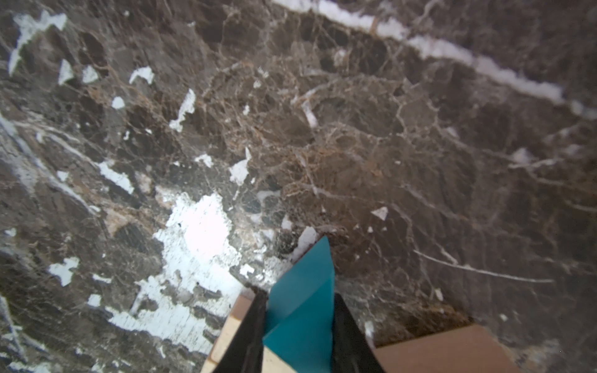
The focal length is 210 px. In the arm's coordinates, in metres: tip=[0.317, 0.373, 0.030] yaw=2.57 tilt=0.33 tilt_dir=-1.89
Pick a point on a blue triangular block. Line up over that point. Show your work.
Blue triangular block: at (303, 283)
Going straight down, the gripper lands at: (297, 306)
Error right in the picture ≈ 0.002 m
Error up in the picture ≈ 0.012 m
Picture right, in the arm's axes = (cos(yaw), sin(yaw)) = (cos(2.57), sin(2.57)) = (-0.841, 0.541)
Picture up, in the arm's axes = (-sin(yaw), cos(yaw)) = (-0.541, -0.841)
Move = error right * picture right + error up * picture up = 0.002 * (-0.841, 0.541) + 0.012 * (-0.541, -0.841) = (-0.008, -0.009) m
Goal = tip + move = (0.317, 0.373) + (-0.008, -0.009) = (0.309, 0.364) m
Distance to move = sqrt((-0.008)^2 + (-0.009)^2) = 0.012 m
Lined up before moving (within 0.02 m)? 0.012 < 0.02, so yes
